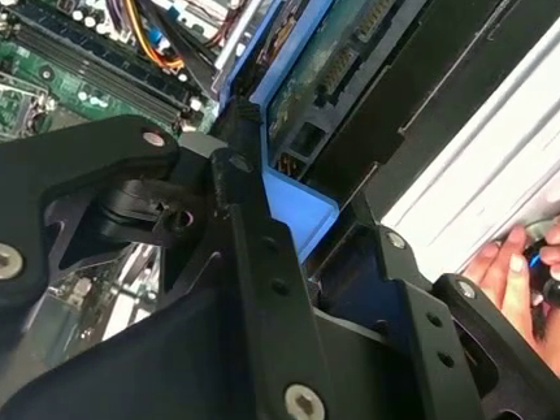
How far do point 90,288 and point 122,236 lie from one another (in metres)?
0.38

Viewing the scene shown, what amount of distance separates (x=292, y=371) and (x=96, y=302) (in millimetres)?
426

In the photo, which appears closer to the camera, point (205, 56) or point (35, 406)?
point (35, 406)

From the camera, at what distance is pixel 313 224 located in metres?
0.13

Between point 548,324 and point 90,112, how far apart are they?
427 millimetres

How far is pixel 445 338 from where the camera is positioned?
0.09m

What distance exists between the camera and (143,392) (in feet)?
0.21

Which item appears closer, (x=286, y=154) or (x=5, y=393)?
(x=5, y=393)

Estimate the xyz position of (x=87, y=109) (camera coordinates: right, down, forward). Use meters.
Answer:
(-0.148, -0.077, 0.385)

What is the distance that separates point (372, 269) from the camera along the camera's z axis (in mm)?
118

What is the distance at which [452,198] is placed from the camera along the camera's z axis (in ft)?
1.49

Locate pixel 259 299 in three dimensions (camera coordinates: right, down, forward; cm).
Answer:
(-0.3, 1.3, 7.6)

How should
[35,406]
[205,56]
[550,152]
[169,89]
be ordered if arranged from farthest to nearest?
1. [550,152]
2. [169,89]
3. [205,56]
4. [35,406]

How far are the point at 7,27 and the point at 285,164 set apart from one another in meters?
0.29

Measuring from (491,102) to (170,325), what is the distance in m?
0.39

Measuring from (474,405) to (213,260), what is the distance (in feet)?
0.15

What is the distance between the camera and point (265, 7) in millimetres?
213

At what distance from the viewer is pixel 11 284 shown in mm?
63

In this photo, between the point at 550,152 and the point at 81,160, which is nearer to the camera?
the point at 81,160

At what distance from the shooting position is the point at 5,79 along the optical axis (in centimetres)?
36.7

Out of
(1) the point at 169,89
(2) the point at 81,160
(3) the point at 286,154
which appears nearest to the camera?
(2) the point at 81,160

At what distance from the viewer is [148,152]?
0.340 ft

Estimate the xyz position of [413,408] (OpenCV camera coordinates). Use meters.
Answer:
(0.019, 0.029, 0.078)
